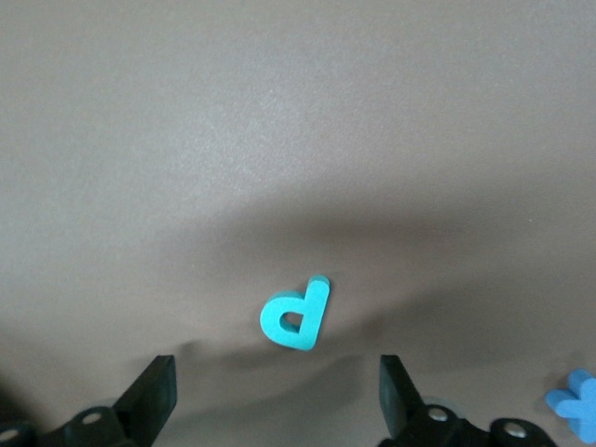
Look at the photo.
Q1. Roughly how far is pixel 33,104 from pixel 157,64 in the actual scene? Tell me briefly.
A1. roughly 5.6 cm

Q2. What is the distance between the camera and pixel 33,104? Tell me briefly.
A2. Somewhere near 15.1 cm.

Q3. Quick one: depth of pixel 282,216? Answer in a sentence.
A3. The camera is 15.4 cm from pixel 282,216.

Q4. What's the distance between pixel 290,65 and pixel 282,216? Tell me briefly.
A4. approx 6.2 cm

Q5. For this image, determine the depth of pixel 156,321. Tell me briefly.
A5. 16.1 cm, roughly.

